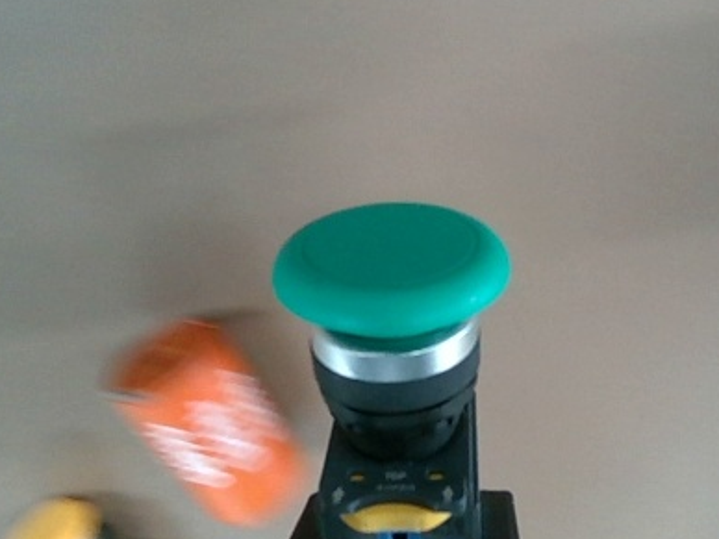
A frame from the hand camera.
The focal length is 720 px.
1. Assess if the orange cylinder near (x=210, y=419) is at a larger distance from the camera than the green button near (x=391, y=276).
Yes.
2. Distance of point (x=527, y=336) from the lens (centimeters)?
About 30.4cm from the camera.
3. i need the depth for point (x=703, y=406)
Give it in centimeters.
It's 32.1cm away.
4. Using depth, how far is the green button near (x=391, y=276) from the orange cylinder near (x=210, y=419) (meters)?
Just about 0.194m.
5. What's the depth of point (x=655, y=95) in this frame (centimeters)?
Point (x=655, y=95) sits about 24.3cm away.
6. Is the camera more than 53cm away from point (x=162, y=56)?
No.
